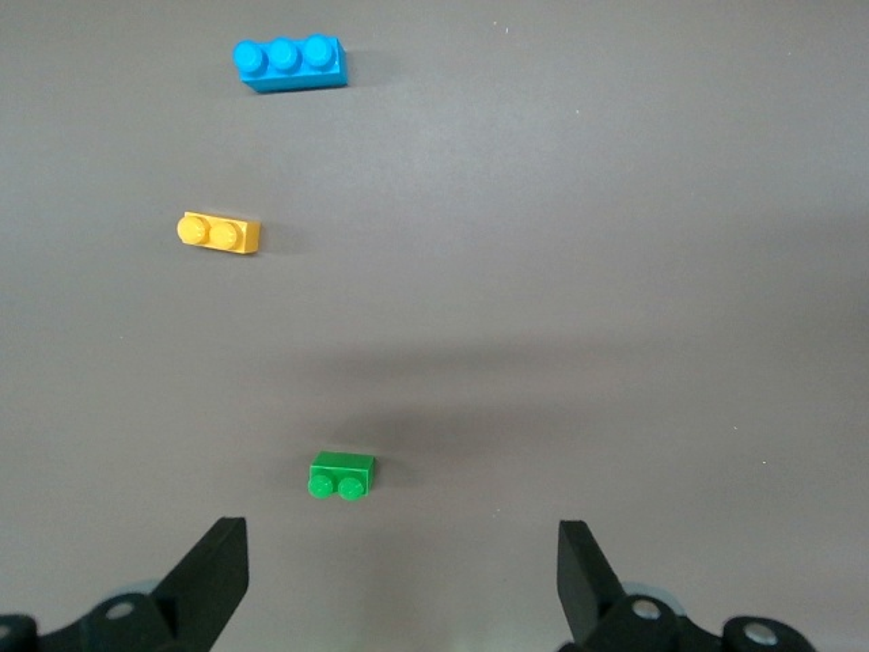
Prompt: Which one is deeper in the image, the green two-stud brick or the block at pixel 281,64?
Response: the green two-stud brick

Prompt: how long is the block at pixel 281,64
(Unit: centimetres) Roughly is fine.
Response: 10 centimetres

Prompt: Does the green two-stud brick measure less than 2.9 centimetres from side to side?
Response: no

